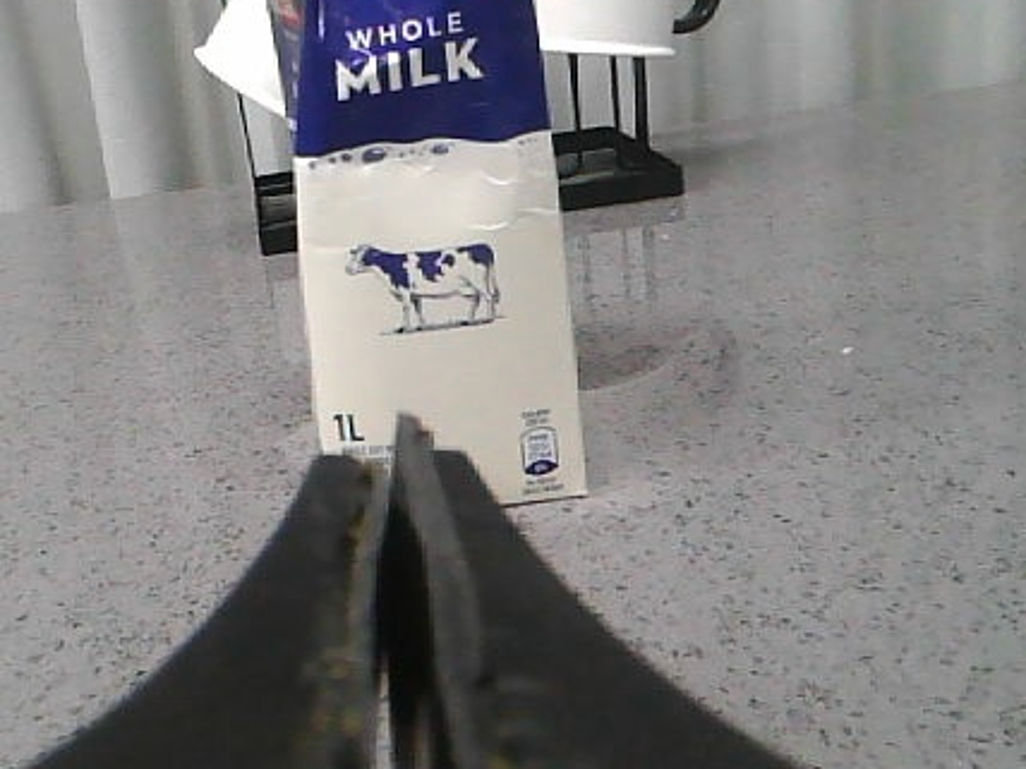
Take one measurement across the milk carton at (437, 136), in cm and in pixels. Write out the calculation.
Actual span: about 6.5 cm
Edges: (293, 151), (546, 125)
Span in pixels = sqrt((546 - 293)^2 + (151 - 125)^2) = 254 px
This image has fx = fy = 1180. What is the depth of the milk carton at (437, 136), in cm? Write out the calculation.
Distance = focal length * actual span / span in pixels = 1180 * 6.5 / 254 = 30.2 cm
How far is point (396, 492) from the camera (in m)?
0.11
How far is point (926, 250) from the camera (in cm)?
50.6
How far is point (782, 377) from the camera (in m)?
0.41
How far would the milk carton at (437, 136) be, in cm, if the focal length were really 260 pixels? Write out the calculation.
Distance = focal length * actual span / span in pixels = 260 * 6.5 / 254 = 6.7 cm
